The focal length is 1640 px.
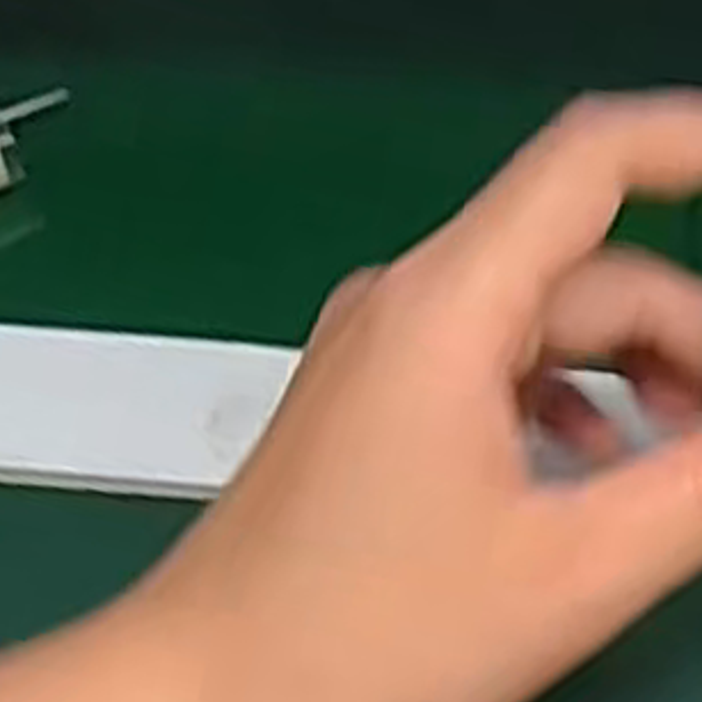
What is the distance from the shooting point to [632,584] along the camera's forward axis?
0.254 m

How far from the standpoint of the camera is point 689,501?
0.258 meters

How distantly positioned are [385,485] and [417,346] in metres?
0.022

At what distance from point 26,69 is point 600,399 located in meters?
1.857

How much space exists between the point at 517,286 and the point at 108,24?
1934 mm

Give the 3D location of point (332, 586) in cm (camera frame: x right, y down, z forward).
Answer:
(-0.3, 3.5, 24.8)

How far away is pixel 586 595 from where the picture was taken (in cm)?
25.1

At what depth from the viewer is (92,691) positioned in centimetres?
25.6

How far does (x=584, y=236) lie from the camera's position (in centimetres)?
26.3

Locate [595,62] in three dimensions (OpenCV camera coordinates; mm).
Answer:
(383, -451, 2534)

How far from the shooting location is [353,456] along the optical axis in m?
0.253

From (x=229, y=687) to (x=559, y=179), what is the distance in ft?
0.306

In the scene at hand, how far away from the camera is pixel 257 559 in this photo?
0.838 feet

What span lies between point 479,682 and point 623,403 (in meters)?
0.091

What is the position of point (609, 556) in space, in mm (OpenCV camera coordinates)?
(40, 32, 251)

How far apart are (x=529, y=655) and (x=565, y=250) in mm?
64

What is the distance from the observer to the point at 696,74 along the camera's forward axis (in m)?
2.574

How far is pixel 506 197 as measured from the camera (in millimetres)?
261
